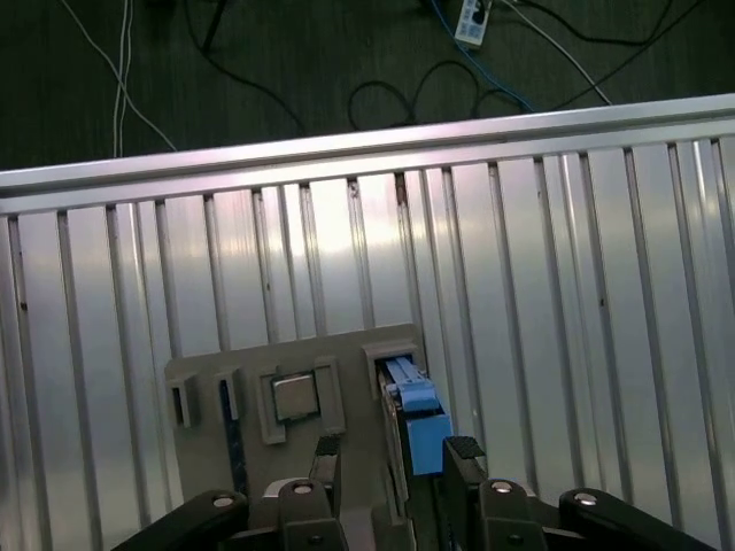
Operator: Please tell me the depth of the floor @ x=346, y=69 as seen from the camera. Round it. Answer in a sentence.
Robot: In this image, the depth of the floor @ x=346, y=69 is roughly 122 cm.
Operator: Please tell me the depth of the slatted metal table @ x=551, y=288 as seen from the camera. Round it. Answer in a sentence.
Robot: In this image, the depth of the slatted metal table @ x=551, y=288 is roughly 39 cm.
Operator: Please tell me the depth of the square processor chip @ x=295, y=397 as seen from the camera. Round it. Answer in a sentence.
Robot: In this image, the depth of the square processor chip @ x=295, y=397 is roughly 36 cm.
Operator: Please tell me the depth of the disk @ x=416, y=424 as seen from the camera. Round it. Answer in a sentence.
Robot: In this image, the depth of the disk @ x=416, y=424 is roughly 22 cm.
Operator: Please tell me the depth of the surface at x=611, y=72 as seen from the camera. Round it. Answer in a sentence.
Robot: In this image, the depth of the surface at x=611, y=72 is roughly 127 cm.
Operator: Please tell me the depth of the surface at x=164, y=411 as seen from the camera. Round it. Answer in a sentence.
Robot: In this image, the depth of the surface at x=164, y=411 is roughly 37 cm.
